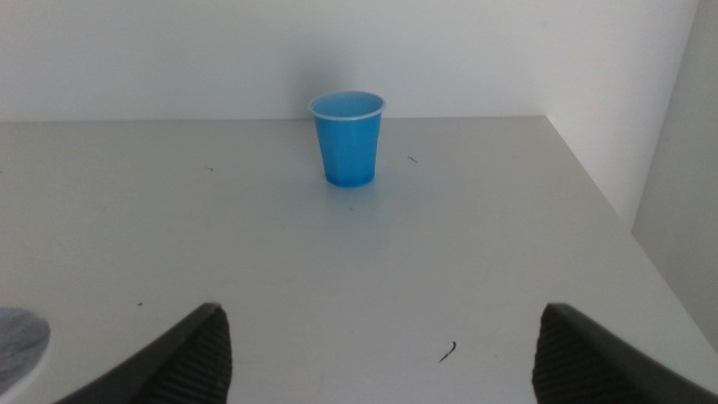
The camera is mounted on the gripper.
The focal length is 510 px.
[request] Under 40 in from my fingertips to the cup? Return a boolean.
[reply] true
